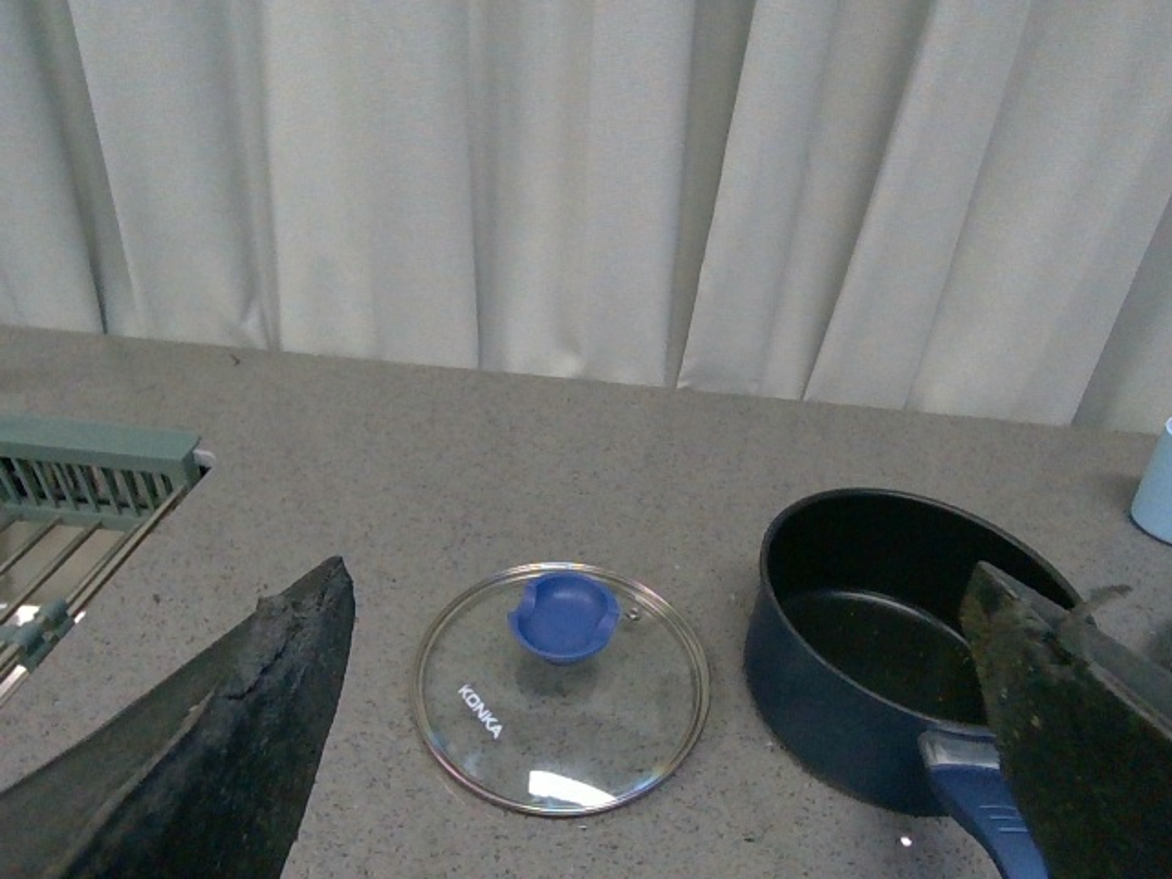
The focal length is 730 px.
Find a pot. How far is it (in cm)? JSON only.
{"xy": [843, 735], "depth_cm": 35.1}
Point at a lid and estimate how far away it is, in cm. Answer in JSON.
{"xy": [559, 687], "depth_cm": 41.7}
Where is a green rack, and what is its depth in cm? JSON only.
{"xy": [92, 480], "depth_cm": 61.3}
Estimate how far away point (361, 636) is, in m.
0.44
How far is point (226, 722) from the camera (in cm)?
6.9
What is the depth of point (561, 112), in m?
0.60
